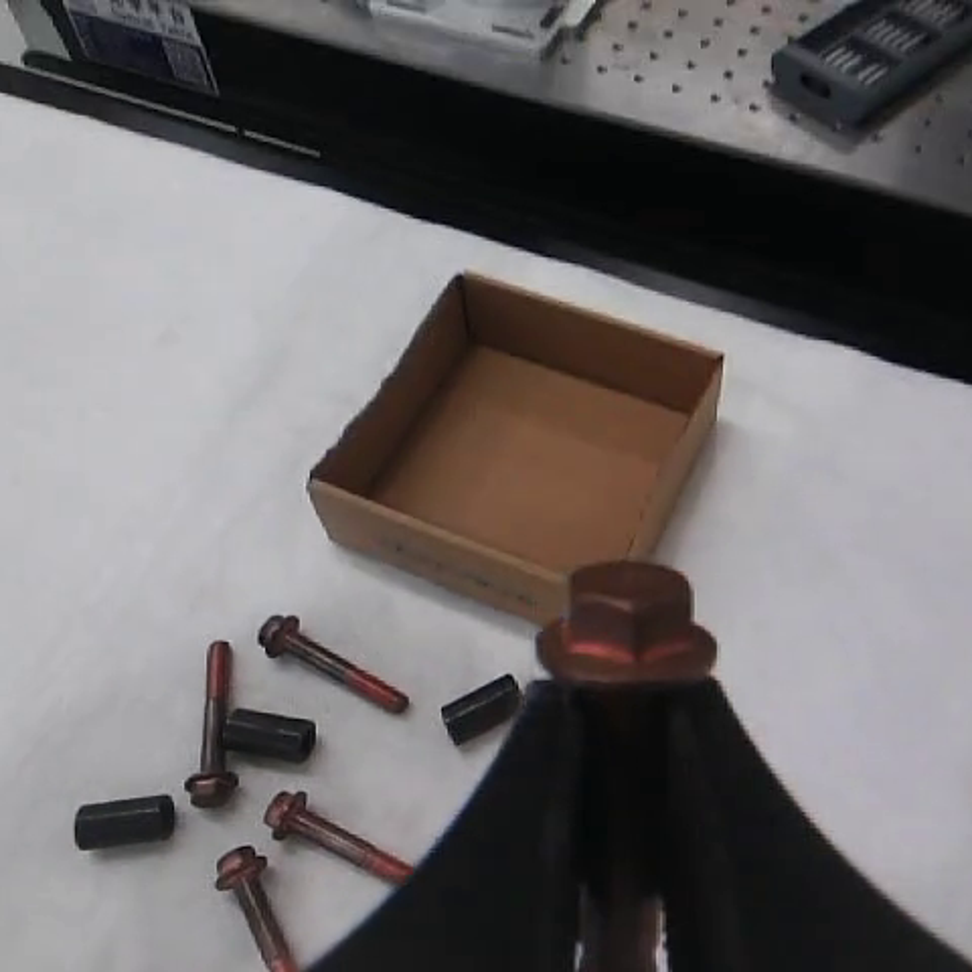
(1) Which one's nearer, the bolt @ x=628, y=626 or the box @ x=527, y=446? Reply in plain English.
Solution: Between the bolt @ x=628, y=626 and the box @ x=527, y=446, the one that comes first in depth is the bolt.
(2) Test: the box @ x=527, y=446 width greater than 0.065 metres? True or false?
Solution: true
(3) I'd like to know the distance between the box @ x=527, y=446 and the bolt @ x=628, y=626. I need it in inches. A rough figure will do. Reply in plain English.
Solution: The box @ x=527, y=446 and the bolt @ x=628, y=626 are 17 inches apart.
